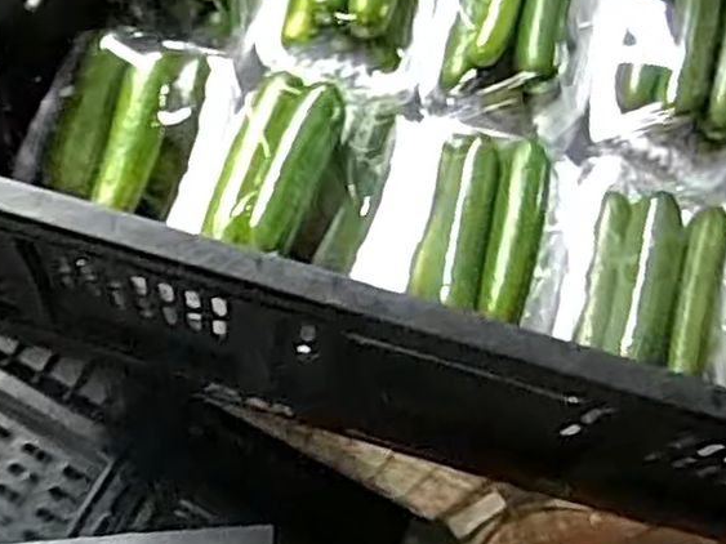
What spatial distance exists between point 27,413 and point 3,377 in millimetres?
36

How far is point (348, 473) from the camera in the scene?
739 millimetres

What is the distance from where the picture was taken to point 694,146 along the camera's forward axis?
0.613m

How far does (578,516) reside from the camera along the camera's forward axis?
63.2cm

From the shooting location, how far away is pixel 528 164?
0.558 metres

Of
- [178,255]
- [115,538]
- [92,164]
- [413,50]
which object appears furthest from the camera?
[115,538]

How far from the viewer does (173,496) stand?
2.386 ft

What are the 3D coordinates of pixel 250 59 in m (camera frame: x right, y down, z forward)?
(-0.077, -0.146, 0.624)

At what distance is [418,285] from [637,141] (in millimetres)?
193

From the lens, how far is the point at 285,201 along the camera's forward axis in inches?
20.75

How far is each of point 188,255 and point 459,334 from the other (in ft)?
0.416

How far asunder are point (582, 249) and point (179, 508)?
0.373m

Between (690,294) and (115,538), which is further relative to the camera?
(115,538)

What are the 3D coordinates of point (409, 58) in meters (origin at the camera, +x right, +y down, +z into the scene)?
(0.031, -0.145, 0.618)

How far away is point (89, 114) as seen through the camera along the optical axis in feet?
1.784

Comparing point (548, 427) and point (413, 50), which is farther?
point (413, 50)

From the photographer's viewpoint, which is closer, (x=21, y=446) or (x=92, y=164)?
(x=92, y=164)

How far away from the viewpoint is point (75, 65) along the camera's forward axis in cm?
57.0

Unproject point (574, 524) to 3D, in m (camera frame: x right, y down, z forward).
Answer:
(0.141, 0.168, 0.639)

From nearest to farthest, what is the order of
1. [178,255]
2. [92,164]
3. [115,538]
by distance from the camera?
[178,255] < [92,164] < [115,538]

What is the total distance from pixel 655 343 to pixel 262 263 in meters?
0.242

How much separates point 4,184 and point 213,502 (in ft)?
1.275

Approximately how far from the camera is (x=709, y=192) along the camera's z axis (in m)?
0.619
